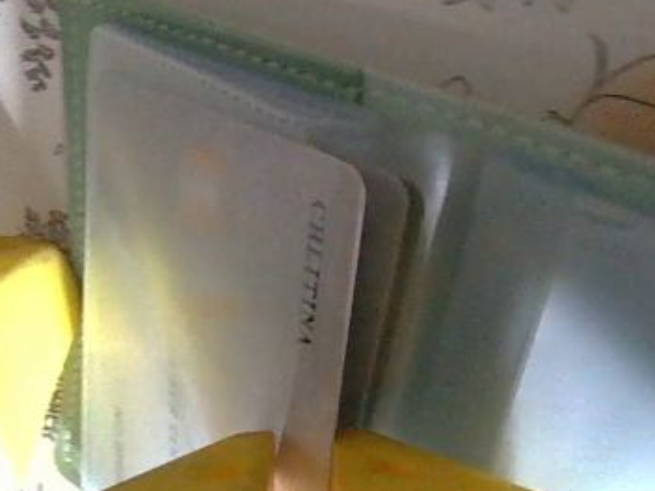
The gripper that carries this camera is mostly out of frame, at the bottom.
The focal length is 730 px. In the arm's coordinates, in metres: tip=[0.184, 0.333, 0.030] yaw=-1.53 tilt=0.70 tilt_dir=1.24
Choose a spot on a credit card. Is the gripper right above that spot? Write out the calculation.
Credit card: pixel (222, 285)
Going straight down, the gripper lands at: (301, 467)
Offset right in the picture ≈ -0.016 m
Offset up in the picture ≈ 0.020 m
Picture right, in the arm's axes = (cos(yaw), sin(yaw)) = (cos(-1.53), sin(-1.53)) = (0.041, -0.999)
Picture up, in the arm's axes = (-sin(yaw), cos(yaw)) = (0.999, 0.041)
Move = offset right × picture right + offset up × picture up = -0.016 × (0.041, -0.999) + 0.020 × (0.999, 0.041) = (0.019, 0.017) m
New position = tip + move = (0.184, 0.333) + (0.019, 0.017) = (0.203, 0.350) m
Length of the move = √(0.019² + 0.017²) = 0.025 m
Lined up (within 0.02 m)? 0.025 ≥ 0.02, so no
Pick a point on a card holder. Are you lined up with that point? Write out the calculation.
Card holder: pixel (179, 25)
Going straight down, the gripper lands at: (301, 467)
Offset right in the picture ≈ -0.035 m
Offset up in the picture ≈ 0.056 m
Picture right, in the arm's axes = (cos(yaw), sin(yaw)) = (cos(-1.53), sin(-1.53)) = (0.041, -0.999)
Picture up, in the arm's axes = (-sin(yaw), cos(yaw)) = (0.999, 0.041)
Move = offset right × picture right + offset up × picture up = -0.035 × (0.041, -0.999) + 0.056 × (0.999, 0.041) = (0.055, 0.037) m
New position = tip + move = (0.184, 0.333) + (0.055, 0.037) = (0.239, 0.370) m
Length of the move = √(0.055² + 0.037²) = 0.066 m
Lined up (within 0.02 m)? 0.066 ≥ 0.02, so no
